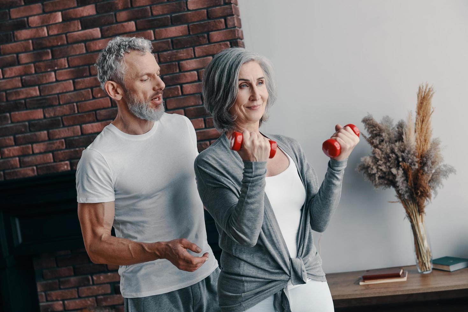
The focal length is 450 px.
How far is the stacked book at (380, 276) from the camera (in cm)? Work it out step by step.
Edges: (361, 278), (407, 274)
True size ≈ 25.4 cm
Apparent size = √((407 − 361)² + (278 − 274)²) = 46 px
Distance from the camera = focal length × true size ÷ apparent size = 450 × 25.4 ÷ 46 = 248.5 cm
